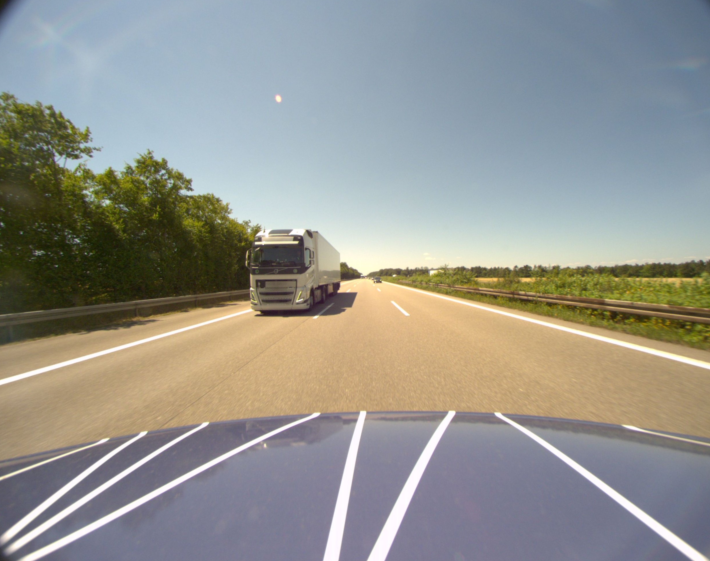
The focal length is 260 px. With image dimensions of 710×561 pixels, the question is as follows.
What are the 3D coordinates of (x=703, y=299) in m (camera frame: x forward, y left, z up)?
(5.88, -8.18, -0.44)

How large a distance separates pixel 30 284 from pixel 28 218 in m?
2.39

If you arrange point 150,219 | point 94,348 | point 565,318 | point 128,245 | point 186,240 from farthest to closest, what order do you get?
1. point 186,240
2. point 150,219
3. point 128,245
4. point 565,318
5. point 94,348

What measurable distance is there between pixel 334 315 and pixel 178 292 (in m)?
13.0

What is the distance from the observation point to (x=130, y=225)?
14.7m

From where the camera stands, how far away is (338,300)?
60.6ft

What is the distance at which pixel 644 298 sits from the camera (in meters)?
7.12

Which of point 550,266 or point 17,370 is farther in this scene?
point 550,266

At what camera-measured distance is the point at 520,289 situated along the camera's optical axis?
36.8ft

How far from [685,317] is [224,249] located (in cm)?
2613

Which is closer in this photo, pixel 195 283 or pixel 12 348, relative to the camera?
pixel 12 348

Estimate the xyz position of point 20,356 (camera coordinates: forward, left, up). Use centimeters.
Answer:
(651, 795, -181)

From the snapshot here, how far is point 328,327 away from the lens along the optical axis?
8.82 meters

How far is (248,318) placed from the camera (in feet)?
37.5

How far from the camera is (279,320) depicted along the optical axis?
10620 mm

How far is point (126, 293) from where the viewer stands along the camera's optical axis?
1420cm

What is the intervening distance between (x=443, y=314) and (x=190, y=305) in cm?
1649

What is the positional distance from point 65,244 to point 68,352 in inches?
304

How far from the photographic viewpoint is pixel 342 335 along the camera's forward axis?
7.54m

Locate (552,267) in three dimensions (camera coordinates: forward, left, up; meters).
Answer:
(11.22, -8.67, 0.56)

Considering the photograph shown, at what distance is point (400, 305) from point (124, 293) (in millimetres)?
14702

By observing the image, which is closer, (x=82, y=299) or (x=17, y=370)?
(x=17, y=370)

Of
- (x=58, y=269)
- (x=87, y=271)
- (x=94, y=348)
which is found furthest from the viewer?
(x=87, y=271)
